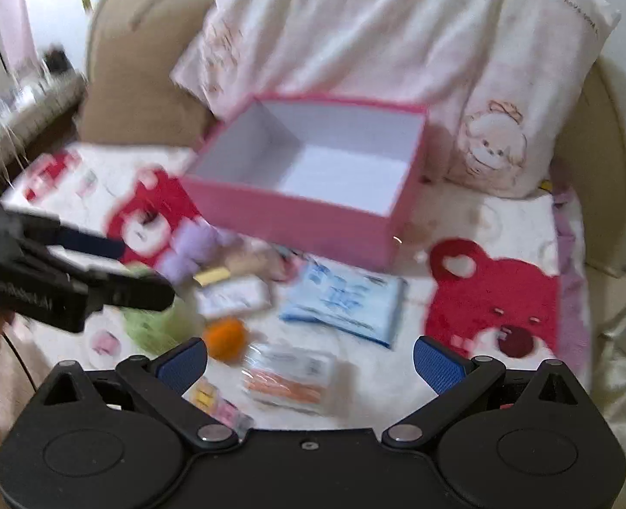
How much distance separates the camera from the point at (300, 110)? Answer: 46.9 centimeters, roughly.
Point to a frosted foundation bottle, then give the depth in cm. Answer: I don't see the frosted foundation bottle anywhere in the frame.
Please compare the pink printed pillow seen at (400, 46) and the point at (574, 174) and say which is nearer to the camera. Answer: The pink printed pillow seen at (400, 46) sits closer.
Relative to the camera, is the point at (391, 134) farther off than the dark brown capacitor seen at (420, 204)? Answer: I can't spot any dark brown capacitor.
